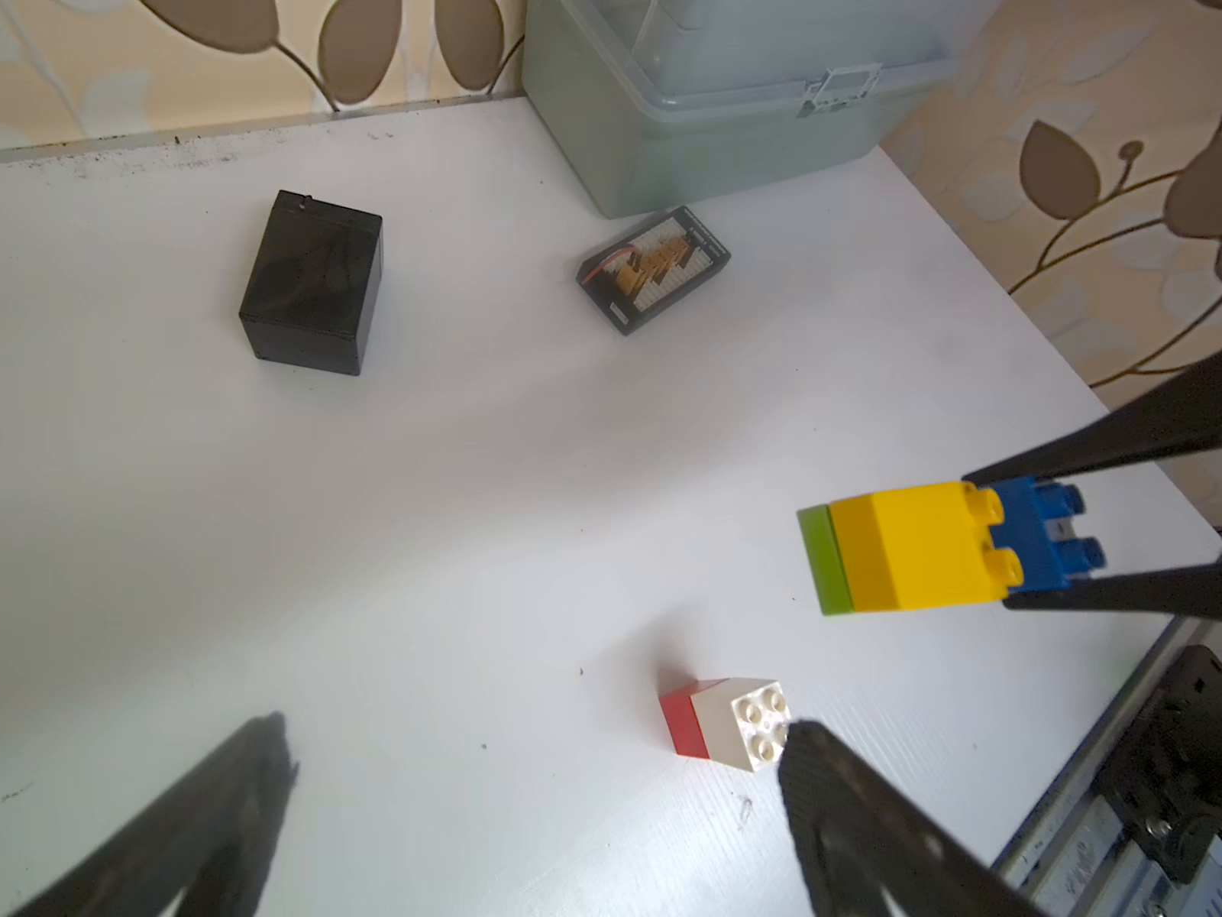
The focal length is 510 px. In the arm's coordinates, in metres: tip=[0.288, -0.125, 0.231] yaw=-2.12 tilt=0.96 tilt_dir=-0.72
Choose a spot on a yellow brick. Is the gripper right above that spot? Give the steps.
Yellow brick: at (922, 558)
Going straight down, the gripper lands at: (445, 738)
Gap right in the picture ~ 0.113 m
Gap up in the picture ~ 0.041 m
Picture right, in the arm's axes = (cos(yaw), sin(yaw)) = (cos(-2.12), sin(-2.12)) = (-0.522, -0.853)
Picture up, in the arm's axes = (-sin(yaw), cos(yaw)) = (0.853, -0.522)
Move = gap right * picture right + gap up * picture up = 0.113 * (-0.522, -0.853) + 0.041 * (0.853, -0.522) = (-0.024, -0.118) m
Goal = tip + move = (0.288, -0.125) + (-0.024, -0.118) = (0.264, -0.243) m
Distance to move = sqrt((-0.024)**2 + (-0.118)**2) = 0.120 m
Lined up (within 0.02 m)? 0.120 >= 0.02, so no
